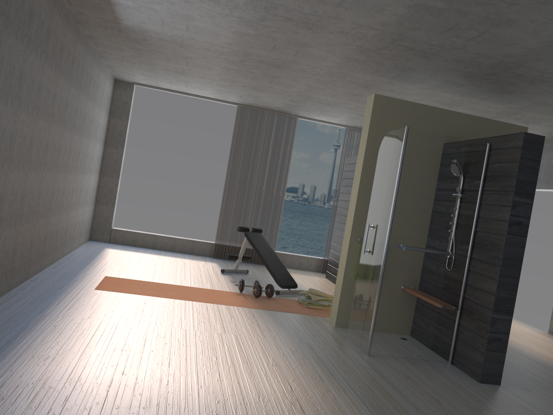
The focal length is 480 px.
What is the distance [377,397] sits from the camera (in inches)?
132

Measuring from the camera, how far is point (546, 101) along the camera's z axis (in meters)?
5.19

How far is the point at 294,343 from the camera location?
14.0 feet

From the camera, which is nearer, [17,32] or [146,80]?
[17,32]

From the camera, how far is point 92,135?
6999 millimetres

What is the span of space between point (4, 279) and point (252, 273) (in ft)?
13.1

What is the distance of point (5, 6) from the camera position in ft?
10.9

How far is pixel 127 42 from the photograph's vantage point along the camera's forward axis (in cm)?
565

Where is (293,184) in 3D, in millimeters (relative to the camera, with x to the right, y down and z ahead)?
(1393, -1879, 39211)

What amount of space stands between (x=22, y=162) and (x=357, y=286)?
10.8 feet

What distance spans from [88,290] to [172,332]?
1379 mm

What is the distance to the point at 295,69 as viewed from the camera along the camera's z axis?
560 centimetres

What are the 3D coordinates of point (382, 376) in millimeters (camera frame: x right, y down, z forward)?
(837, 1342, 3797)

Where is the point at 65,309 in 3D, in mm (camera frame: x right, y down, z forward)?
(-1832, 887, 4149)

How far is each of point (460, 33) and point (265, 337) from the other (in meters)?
3.02

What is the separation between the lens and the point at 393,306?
4.31m

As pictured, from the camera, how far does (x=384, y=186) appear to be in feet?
14.7

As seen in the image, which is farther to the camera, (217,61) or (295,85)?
(295,85)

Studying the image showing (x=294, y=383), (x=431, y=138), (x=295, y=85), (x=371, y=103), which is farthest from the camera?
(x=295, y=85)

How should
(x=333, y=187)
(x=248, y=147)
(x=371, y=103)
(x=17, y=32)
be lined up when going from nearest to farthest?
1. (x=17, y=32)
2. (x=371, y=103)
3. (x=248, y=147)
4. (x=333, y=187)

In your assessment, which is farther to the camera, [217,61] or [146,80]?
[146,80]

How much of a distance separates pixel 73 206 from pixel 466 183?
4.97 meters

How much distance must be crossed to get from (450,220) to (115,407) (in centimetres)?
318
